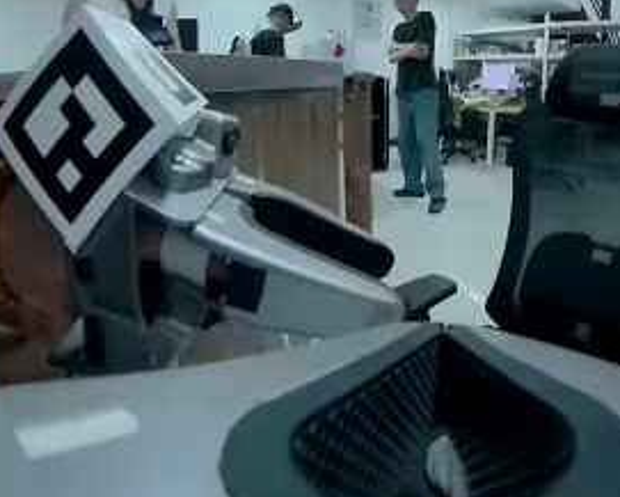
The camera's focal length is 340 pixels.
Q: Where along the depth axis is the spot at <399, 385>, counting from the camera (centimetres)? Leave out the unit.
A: 9.2
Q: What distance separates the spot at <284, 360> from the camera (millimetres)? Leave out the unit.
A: 92
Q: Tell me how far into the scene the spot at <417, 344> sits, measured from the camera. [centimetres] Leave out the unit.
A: 9.6
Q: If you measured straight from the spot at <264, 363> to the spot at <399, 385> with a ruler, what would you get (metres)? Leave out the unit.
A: 0.034
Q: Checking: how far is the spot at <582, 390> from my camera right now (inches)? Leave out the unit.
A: 2.4
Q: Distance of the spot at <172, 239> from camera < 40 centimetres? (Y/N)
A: Y
